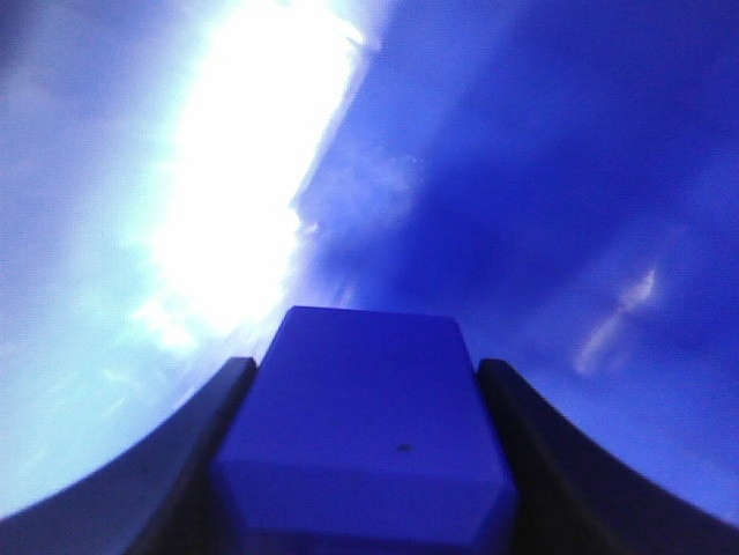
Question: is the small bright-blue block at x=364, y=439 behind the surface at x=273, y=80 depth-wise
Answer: no

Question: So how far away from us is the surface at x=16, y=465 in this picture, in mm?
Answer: 219mm

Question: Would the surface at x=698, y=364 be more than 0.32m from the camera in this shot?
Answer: no

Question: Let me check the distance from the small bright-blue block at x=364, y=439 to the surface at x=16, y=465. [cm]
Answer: 19.7cm

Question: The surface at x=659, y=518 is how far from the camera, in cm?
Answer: 6.7cm

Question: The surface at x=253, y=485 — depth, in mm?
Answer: 80mm

